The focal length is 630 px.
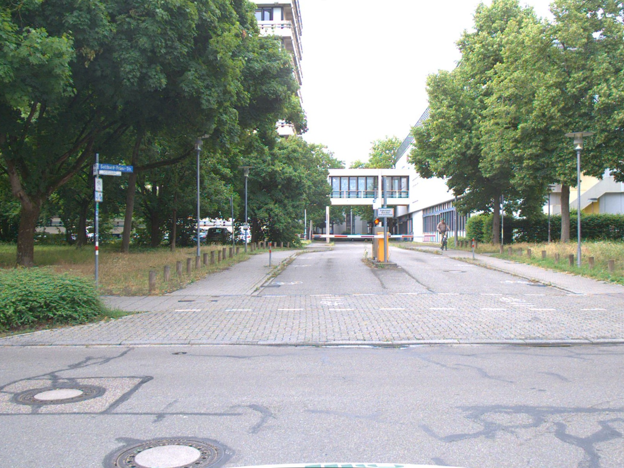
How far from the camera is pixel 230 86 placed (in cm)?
1633

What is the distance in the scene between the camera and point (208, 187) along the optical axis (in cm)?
3588

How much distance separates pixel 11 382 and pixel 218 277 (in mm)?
12051

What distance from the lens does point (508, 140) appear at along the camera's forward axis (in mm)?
30662

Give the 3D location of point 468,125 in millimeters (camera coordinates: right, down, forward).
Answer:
(8521, -5625, 34172)

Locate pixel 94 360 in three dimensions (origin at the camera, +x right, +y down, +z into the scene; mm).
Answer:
(-2800, 1556, 8176)

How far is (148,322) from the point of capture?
1108cm

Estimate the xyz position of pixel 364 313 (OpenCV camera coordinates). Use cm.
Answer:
(99, 144, 1187)

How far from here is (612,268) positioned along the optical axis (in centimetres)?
1823

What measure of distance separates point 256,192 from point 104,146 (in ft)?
74.5

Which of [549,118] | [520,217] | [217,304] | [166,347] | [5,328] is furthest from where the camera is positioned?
[520,217]

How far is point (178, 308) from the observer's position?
1269 cm

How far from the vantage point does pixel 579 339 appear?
941cm

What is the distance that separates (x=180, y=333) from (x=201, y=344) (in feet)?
2.81

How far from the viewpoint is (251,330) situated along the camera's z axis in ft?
33.8

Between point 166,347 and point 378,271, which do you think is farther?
point 378,271

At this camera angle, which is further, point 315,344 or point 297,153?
point 297,153

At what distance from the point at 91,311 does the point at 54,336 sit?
1.25 metres

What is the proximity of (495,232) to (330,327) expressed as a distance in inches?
1128

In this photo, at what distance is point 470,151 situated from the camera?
33.1 metres

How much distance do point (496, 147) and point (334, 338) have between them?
21.8 metres

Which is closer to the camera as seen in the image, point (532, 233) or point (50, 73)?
point (50, 73)

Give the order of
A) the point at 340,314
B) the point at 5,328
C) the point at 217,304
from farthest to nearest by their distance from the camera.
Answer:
the point at 217,304, the point at 340,314, the point at 5,328
